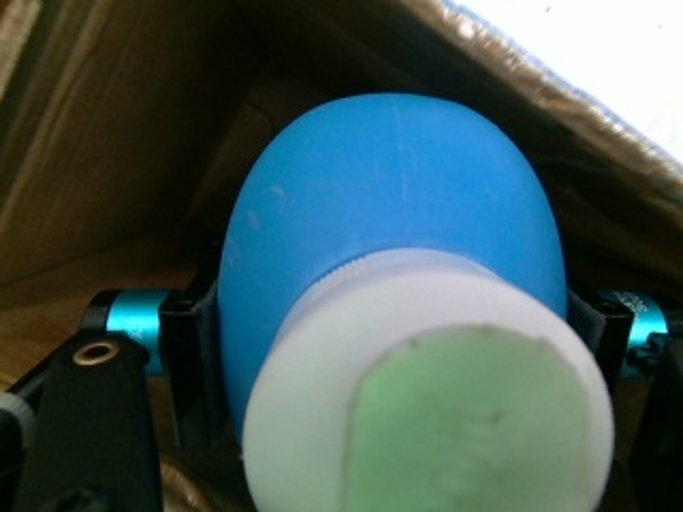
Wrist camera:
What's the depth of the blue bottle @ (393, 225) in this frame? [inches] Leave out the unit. 3.1
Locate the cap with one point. (425, 374)
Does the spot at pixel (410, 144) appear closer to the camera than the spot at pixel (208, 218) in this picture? yes
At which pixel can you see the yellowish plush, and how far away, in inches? not in this picture
